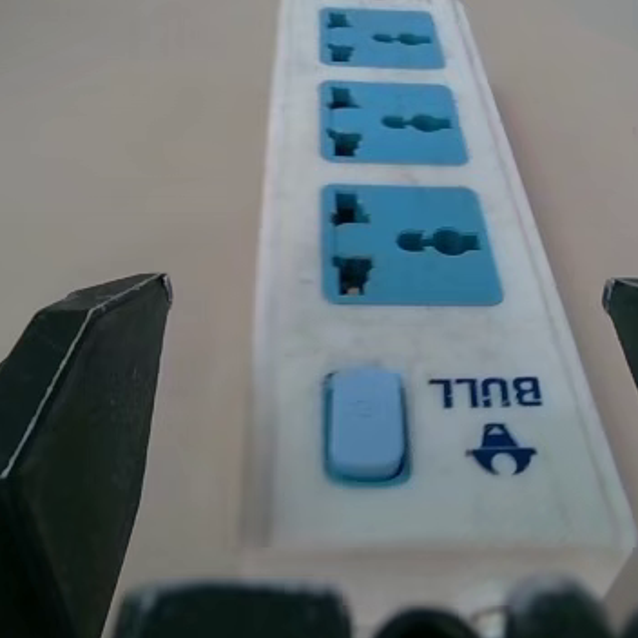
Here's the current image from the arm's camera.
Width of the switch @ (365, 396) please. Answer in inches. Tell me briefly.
Looks like 0.4 in.

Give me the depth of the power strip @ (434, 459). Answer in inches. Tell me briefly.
That's 4.0 in.

